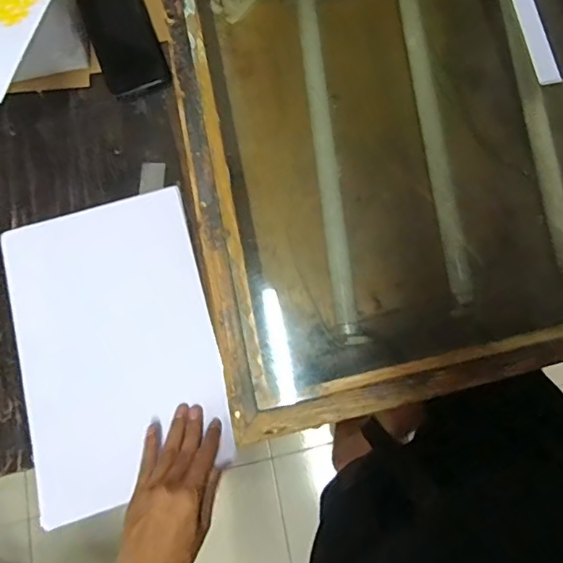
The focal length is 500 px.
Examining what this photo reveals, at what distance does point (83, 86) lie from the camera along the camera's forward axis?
0.650 m

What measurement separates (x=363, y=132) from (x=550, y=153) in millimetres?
220

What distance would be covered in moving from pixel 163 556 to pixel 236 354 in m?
0.189

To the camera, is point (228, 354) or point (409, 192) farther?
point (409, 192)

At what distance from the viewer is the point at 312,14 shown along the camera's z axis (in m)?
0.569

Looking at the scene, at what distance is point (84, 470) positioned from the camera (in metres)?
0.624

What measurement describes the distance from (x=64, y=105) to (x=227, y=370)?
17.48 inches

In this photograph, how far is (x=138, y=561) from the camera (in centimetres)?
48.7

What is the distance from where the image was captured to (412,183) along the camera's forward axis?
596 millimetres

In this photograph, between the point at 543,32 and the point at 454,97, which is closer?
the point at 543,32

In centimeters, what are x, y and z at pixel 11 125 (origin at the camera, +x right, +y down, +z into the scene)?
(-34.3, -20.6, 65.0)

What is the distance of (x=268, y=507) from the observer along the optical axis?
134.0 cm

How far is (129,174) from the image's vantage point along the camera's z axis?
24.88 inches

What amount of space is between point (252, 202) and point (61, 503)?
0.387 meters

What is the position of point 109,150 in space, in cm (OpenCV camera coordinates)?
(-21.7, -17.3, 64.1)

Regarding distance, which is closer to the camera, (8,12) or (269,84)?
(8,12)

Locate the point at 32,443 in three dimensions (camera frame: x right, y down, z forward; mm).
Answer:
(-269, 169, 609)

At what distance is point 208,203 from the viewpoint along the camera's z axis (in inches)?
18.52

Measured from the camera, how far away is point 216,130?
0.478 meters

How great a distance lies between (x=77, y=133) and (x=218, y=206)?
0.300 meters

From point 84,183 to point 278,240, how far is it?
0.257m
